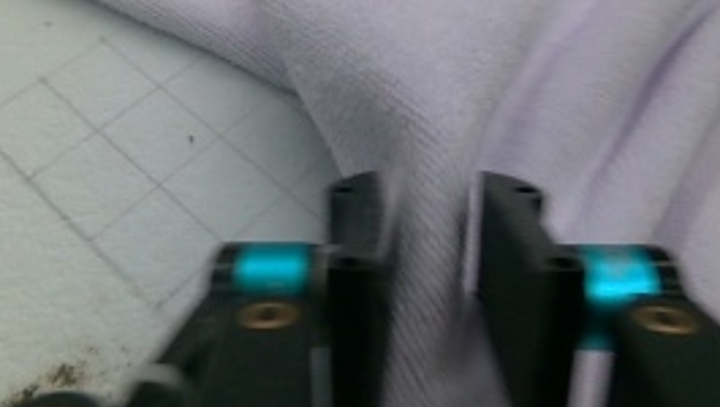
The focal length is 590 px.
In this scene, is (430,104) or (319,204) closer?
(430,104)

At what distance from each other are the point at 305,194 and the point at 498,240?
0.210ft

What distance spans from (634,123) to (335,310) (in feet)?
0.336

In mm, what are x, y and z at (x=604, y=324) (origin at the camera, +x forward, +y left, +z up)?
(76, -32, -16)

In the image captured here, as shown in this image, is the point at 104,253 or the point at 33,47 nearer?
the point at 104,253

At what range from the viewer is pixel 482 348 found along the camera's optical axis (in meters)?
0.096

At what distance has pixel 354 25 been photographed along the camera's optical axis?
120mm

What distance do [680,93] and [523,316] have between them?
9.8cm

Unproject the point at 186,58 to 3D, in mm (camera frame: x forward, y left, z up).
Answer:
(162, 48, 40)

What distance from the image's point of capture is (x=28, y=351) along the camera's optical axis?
0.398 feet

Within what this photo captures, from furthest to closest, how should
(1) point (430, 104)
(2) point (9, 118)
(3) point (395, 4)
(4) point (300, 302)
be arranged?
(2) point (9, 118) > (3) point (395, 4) > (1) point (430, 104) > (4) point (300, 302)

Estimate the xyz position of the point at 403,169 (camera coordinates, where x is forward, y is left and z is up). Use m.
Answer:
(0.103, -0.008, 0.006)

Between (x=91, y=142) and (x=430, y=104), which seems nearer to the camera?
(x=430, y=104)

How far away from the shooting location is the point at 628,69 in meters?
0.146

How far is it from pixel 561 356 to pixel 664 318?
0.044ft

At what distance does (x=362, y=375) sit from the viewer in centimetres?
7.8

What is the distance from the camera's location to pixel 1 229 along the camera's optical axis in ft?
0.440

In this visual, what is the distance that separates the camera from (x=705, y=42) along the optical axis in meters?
0.157

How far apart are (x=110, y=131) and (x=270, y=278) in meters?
0.090

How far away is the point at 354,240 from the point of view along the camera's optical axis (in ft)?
0.263

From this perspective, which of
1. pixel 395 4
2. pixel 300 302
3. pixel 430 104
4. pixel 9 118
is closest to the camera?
pixel 300 302

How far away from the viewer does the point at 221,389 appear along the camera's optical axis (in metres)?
0.059
